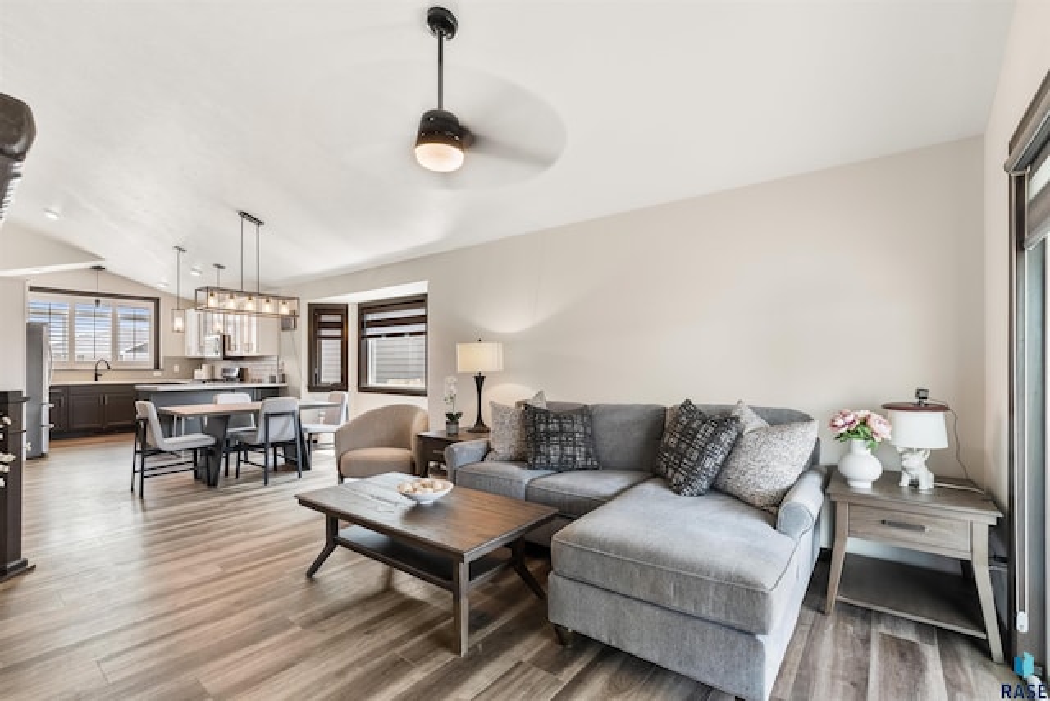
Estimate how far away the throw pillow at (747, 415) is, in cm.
273.6
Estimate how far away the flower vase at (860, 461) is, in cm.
240.4
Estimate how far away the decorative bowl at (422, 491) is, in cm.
262.4
